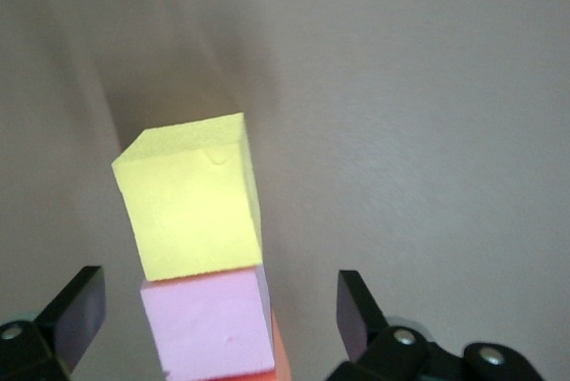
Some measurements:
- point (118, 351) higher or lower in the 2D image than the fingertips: lower
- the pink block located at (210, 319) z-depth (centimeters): 19.0
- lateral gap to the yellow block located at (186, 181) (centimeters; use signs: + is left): 1.6
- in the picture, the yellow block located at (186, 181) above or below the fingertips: above
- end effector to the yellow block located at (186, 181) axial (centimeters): 0.8
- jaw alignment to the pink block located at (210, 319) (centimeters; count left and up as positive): 0.7, -2.6
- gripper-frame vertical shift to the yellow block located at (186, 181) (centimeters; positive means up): 4.4
